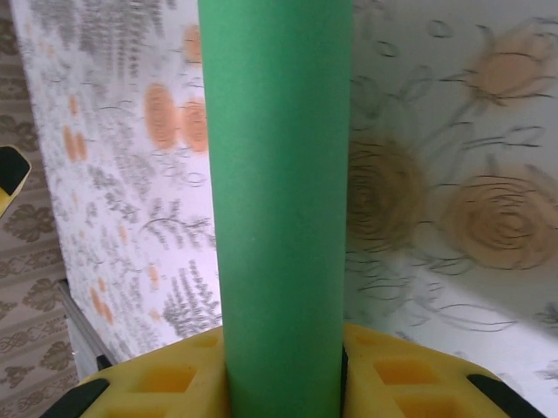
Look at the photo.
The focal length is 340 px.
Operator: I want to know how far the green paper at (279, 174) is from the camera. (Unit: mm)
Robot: 51
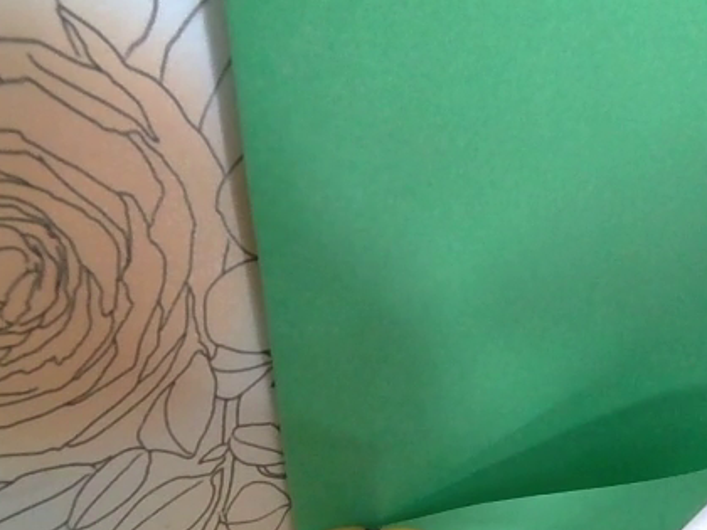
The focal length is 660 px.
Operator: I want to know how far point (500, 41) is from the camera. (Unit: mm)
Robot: 79
